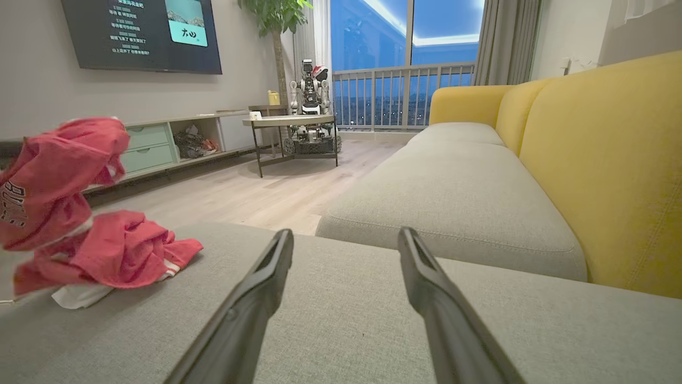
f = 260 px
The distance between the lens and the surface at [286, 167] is 91.5 in.
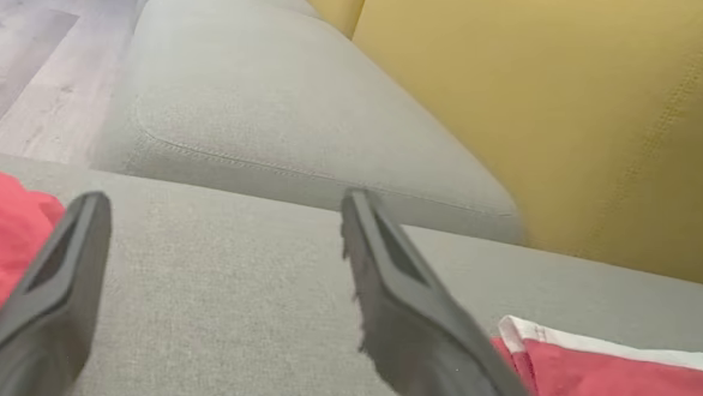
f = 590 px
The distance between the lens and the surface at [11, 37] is 61.0 in.
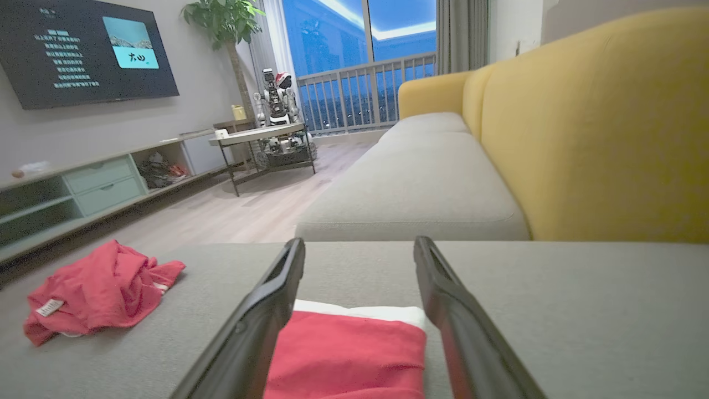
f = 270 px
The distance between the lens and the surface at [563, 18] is 42.2 in.
